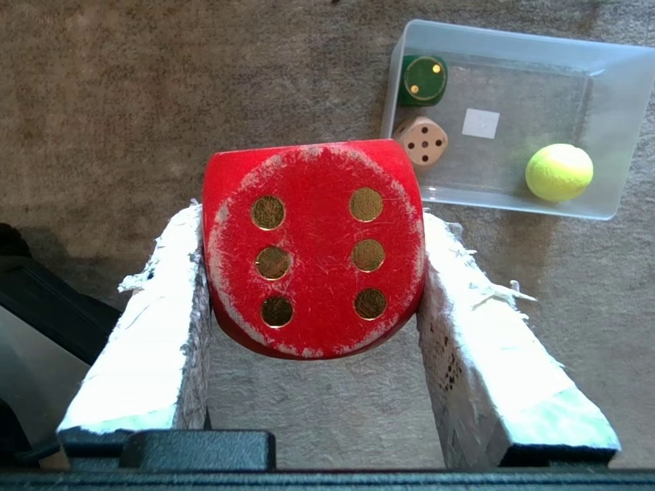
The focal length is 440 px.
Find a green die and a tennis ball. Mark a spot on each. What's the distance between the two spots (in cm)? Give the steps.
Green die: at (424, 79), depth ≈ 47.0 cm
Tennis ball: at (558, 172), depth ≈ 48.7 cm
Gap across the image ≈ 18.5 cm
Depth gap = 48.7 - 47.0 = 1.7 cm
Total distance = sqrt(gap across the image^2 + depth gap^2) = sqrt(18.5^2 + 1.7^2) = 18.6 cm
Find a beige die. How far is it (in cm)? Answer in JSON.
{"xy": [424, 140], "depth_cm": 48.5}
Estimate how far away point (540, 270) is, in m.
0.576
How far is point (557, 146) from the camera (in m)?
0.498
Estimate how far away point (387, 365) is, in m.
0.604
